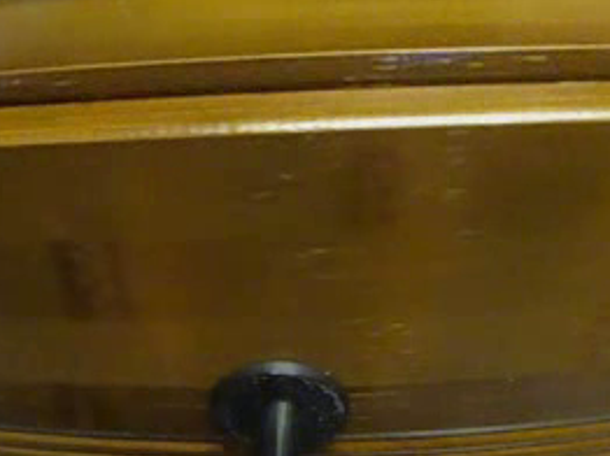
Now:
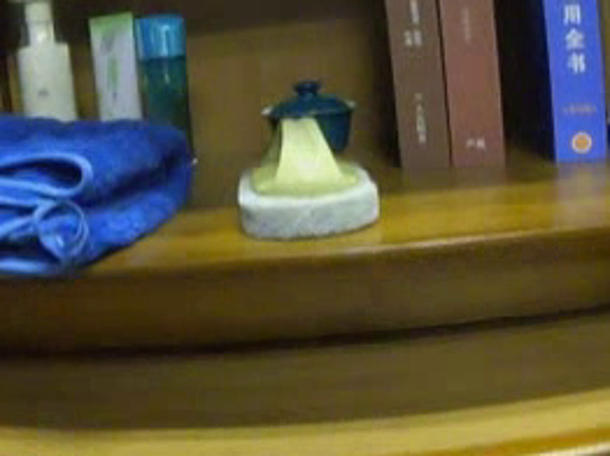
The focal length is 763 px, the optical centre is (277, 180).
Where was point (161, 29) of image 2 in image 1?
out of view
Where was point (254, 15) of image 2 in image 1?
out of view
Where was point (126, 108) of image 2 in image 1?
out of view
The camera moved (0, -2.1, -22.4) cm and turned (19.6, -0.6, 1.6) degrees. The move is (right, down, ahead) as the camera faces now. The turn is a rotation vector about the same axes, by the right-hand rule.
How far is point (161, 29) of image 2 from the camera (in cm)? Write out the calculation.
In image 1: out of view, so can't triangulate
Estimated depth: about 56.1 cm
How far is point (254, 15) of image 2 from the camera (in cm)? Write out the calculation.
In image 1: out of view, so can't triangulate
Estimated depth: about 66.9 cm
